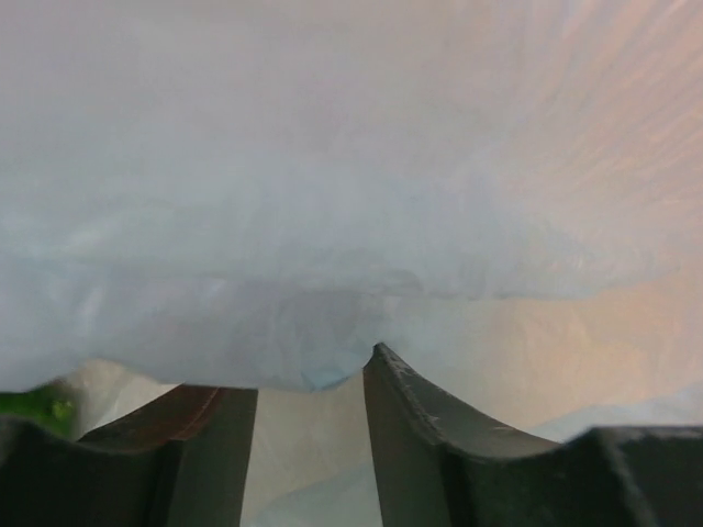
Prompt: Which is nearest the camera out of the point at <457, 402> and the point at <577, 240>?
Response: the point at <457, 402>

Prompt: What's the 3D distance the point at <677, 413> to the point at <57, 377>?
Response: 25.3 cm

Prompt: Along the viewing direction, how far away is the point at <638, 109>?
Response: 19.6 cm

